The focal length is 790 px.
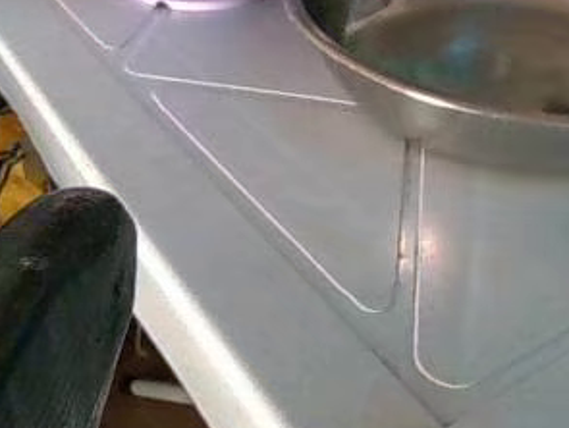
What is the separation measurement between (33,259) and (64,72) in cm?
21.9

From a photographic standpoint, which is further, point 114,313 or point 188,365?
point 188,365

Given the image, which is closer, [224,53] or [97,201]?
[97,201]

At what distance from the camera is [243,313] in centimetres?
18.1

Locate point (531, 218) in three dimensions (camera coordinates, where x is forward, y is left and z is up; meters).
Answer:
(0.202, -0.064, -0.001)

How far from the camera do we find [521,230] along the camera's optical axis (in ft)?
0.65

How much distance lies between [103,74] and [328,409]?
0.17 m

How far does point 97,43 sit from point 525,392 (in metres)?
0.21

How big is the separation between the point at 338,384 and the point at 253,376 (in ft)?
0.06

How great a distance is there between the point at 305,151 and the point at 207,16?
0.336 feet

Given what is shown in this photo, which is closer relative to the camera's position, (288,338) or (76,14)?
(288,338)

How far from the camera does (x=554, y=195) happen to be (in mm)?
209

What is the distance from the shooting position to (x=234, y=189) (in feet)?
0.71

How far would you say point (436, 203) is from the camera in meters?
0.21

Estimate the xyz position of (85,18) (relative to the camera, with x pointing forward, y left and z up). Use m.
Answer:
(0.316, 0.079, 0.078)

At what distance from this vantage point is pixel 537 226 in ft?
0.66

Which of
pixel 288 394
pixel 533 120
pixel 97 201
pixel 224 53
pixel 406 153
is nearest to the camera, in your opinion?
pixel 97 201

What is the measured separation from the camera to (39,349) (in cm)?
7.2

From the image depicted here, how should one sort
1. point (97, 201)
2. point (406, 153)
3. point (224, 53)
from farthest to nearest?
point (224, 53) → point (406, 153) → point (97, 201)

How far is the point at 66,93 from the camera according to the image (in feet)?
0.90

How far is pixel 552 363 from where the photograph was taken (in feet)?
0.54

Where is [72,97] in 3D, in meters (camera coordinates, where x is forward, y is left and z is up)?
(0.270, 0.072, 0.040)

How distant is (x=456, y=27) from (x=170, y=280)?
15.1cm
